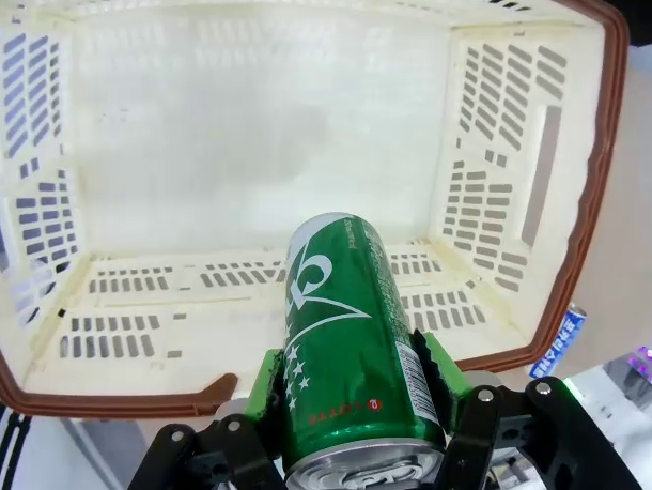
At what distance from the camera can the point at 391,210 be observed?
0.399m

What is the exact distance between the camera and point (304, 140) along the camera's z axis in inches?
13.86

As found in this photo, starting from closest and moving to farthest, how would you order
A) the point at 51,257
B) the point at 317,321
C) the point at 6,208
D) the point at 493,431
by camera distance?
the point at 493,431
the point at 317,321
the point at 6,208
the point at 51,257

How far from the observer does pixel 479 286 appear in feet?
1.078

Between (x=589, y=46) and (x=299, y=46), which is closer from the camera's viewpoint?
(x=589, y=46)

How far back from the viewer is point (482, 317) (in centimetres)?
29.5

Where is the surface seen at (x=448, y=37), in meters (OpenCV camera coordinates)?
(0.121, -0.206, 0.335)

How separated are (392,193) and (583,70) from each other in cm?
23.1

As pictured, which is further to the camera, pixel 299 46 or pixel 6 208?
pixel 299 46

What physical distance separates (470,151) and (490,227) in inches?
2.92

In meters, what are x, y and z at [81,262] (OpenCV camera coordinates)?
(-0.235, 0.016, 0.322)

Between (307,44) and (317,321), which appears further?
(307,44)

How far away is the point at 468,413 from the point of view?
91 mm

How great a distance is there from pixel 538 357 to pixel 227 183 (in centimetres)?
30.6

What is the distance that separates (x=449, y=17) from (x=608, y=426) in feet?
3.166

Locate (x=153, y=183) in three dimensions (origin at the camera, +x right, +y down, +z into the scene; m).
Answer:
(-0.162, -0.058, 0.337)

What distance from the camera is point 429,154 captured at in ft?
1.255

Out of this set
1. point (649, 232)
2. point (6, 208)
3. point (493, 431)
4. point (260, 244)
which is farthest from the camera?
point (649, 232)

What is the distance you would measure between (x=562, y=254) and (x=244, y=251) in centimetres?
28.8

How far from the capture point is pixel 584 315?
0.515 m

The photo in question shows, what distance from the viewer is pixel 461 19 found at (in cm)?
29.0

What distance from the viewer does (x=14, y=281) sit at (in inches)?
7.67

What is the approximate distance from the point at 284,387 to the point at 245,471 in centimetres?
4.3
